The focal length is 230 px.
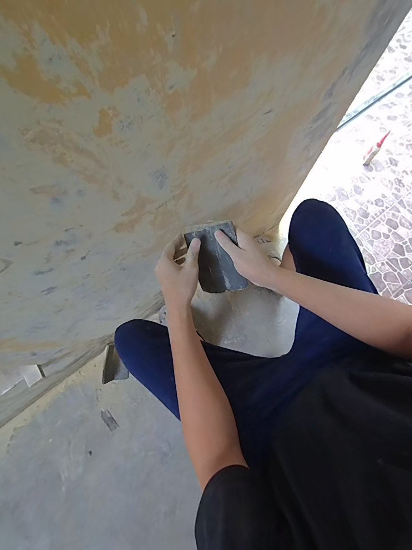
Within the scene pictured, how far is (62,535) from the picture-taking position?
770mm

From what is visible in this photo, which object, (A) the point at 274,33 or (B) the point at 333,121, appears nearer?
(A) the point at 274,33

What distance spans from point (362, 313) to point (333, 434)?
19.3 centimetres

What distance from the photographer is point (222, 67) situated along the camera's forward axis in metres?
0.27

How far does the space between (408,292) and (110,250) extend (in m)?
1.28

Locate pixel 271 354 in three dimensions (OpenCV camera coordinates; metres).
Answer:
(0.260, 0.318, 0.924)

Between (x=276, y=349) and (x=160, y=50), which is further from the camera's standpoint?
(x=276, y=349)

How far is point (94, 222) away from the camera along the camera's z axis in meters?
0.33

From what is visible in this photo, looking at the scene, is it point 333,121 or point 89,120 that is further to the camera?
point 333,121

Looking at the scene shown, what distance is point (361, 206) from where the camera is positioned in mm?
1212

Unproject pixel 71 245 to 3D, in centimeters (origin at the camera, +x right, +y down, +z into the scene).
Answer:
(-19.3, -4.3, 33.3)

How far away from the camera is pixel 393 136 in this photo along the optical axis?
4.353 ft

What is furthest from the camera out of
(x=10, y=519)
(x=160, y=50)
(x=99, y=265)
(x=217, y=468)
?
(x=10, y=519)

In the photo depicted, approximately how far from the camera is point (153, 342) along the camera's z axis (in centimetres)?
47.6

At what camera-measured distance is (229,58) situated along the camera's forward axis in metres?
0.26

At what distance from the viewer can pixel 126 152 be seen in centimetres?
27.3

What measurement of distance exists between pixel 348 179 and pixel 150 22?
1.38 m

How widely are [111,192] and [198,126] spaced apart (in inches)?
5.74

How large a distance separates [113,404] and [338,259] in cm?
91.1

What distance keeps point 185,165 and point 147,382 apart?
1.311 feet

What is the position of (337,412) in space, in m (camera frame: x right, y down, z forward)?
(0.179, 0.188, 0.316)

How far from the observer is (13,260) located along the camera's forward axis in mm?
288

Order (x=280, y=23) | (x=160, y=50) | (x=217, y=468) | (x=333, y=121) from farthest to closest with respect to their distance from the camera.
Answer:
1. (x=333, y=121)
2. (x=217, y=468)
3. (x=280, y=23)
4. (x=160, y=50)
